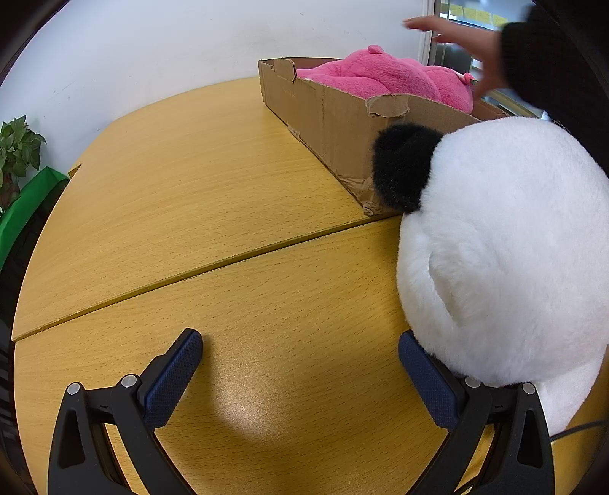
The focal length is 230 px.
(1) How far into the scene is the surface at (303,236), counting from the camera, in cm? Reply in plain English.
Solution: Maybe 15.6 centimetres.
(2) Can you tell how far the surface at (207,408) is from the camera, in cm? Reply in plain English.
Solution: 9.2 centimetres.
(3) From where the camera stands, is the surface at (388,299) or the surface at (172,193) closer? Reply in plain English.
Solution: The surface at (388,299).
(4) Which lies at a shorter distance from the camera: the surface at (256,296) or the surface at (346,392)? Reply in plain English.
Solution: The surface at (346,392) is closer.
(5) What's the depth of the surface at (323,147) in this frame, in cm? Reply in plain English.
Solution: Around 18.8 centimetres.
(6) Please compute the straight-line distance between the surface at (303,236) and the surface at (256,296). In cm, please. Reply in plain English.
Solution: 5.2 centimetres or so.
